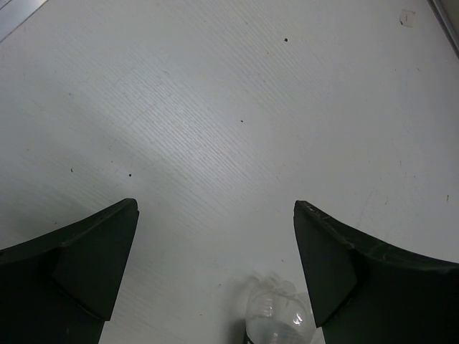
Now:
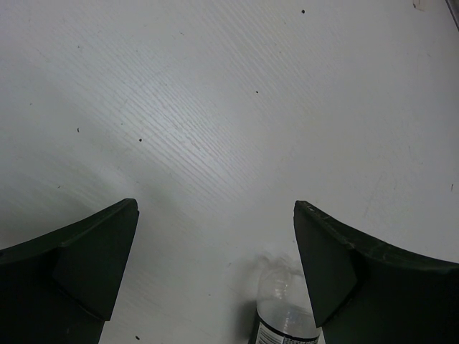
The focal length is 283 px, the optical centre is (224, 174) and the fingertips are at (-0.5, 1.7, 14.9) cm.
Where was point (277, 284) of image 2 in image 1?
[267, 302]
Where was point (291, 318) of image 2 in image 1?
[278, 336]
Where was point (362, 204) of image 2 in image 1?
[352, 220]
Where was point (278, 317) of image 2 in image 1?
[266, 336]
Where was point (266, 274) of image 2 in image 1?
[255, 293]
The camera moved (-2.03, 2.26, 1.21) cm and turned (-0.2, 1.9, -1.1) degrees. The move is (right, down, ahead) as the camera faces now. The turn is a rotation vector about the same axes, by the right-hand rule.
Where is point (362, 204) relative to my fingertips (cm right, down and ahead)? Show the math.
Same point in image 1: (352, 220)
Lens distortion: small
Without the rotation = (352, 220) rotated by (0.2, -1.9, 1.1) degrees = (340, 221)
Shift in x = 340 - 362 = -22 px
Pixels from centre = 340 - 224 = 116 px
Depth = (focal length * move right - pixels from centre * move ahead) / shift = (283 * (-2.03) - 116 * 1.21) / (-22) = (-574.49 - 140.36) / (-22) = -714.85 / (-22) = 32.5 cm
Right of the camera: about 16.1 cm
Down from the camera: about 3.5 cm
From the fingertips = (right, down, depth) - fingertips = (16.1, 3.5, 32.5) - (-0.5, 1.7, 14.9) = (16.6, 1.8, 17.6) cm
Between the fingers? no
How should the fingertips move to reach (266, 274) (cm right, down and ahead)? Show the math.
Same point in image 1: (255, 293)
Lens distortion: small
Without the rotation = (255, 293) rotated by (0.2, -1.9, 1.1) degrees = (243, 292)
Shift in x = 243 - 266 = -23 px
Pixels from centre = 243 - 224 = 19 px
Depth = (focal length * move right - pixels from centre * move ahead) / shift = (283 * (-2.03) - 19 * 1.21) / (-23) = (-574.49 - 22.99) / (-23) = -597.48 / (-23) = 26.0 cm
Right of the camera = (x - centre x) * depth / focal length = (266 - 224) * 26.0 / 283 = 3.9 cm
Down from the camera = (y - centre y) * depth / focal length = (274 - 174) * 26.0 / 283 = 9.2 cm
From the fingertips = (right, down, depth) - fingertips = (3.9, 9.2, 26.0) - (-0.5, 1.7, 14.9) = (4.4, 7.5, 11.1) cm
Between the fingers? no
